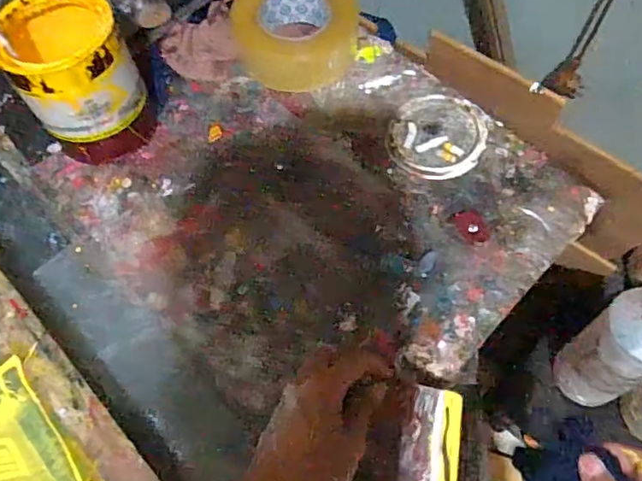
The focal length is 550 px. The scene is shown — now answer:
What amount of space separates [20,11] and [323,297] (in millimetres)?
385

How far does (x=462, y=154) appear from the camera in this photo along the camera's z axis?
0.55m

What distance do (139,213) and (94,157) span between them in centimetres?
8.0

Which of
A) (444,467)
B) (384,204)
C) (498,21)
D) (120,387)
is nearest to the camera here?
(444,467)

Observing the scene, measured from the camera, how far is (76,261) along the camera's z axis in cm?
53.2

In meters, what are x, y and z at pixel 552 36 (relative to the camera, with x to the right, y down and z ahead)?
(0.335, -0.296, 0.767)

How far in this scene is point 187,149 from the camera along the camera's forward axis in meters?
0.59

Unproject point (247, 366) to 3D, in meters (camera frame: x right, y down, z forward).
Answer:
(-0.064, 0.110, 0.483)

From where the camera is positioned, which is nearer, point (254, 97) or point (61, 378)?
point (61, 378)

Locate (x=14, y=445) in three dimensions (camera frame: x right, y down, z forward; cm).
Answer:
(-24.7, 16.5, 45.8)

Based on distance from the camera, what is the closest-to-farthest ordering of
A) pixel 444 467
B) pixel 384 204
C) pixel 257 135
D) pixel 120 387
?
1. pixel 444 467
2. pixel 120 387
3. pixel 384 204
4. pixel 257 135

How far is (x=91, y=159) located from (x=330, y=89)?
26.5 cm

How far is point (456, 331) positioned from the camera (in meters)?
0.47

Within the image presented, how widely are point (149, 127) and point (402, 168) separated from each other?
278mm

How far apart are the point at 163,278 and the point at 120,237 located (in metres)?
0.07

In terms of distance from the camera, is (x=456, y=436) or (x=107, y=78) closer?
(x=456, y=436)

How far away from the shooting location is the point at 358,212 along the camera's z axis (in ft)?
1.77

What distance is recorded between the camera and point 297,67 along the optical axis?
0.62m

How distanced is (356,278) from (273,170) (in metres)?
0.15

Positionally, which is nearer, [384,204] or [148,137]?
[384,204]

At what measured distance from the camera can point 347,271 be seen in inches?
20.09

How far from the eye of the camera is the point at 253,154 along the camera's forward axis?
578 mm

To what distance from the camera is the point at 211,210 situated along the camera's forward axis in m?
0.55
